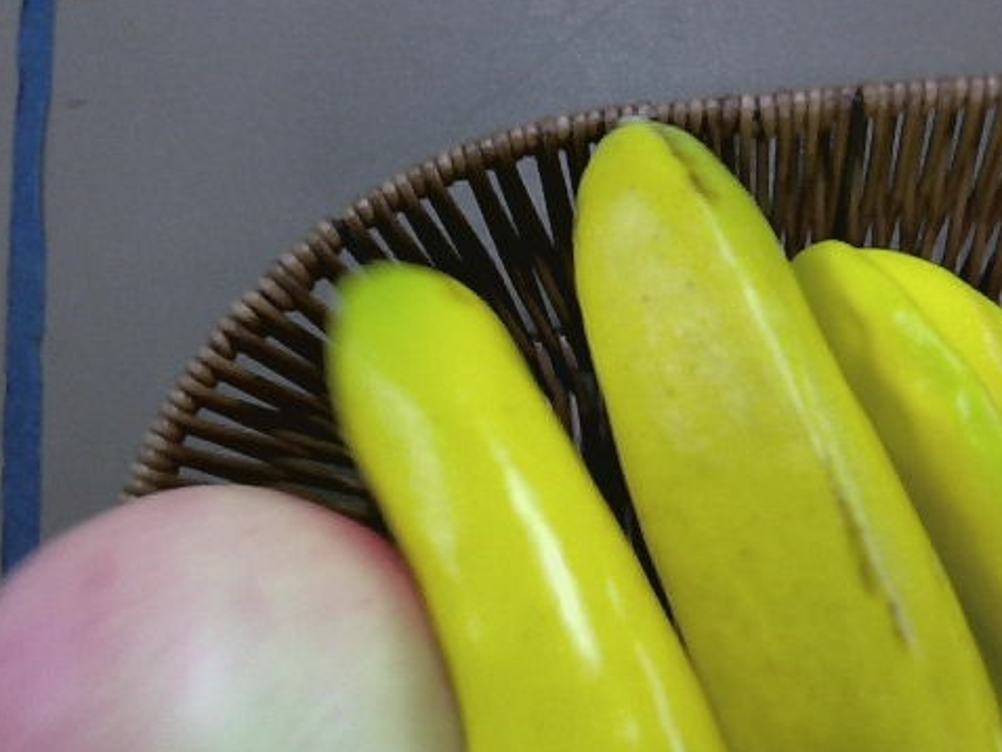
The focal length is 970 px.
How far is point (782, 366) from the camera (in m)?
0.121
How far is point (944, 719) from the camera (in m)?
0.113
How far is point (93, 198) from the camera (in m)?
0.247
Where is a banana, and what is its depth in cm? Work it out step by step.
Location: (820, 618)
Edges: (672, 608), (910, 502)
Apparent span = sqrt((910 - 672)**2 + (608 - 502)**2) = 261 px
True span ~ 3.3 cm
Distance from the camera = focal length * true span / apparent span = 970 * 3.3 / 261 = 12.3 cm
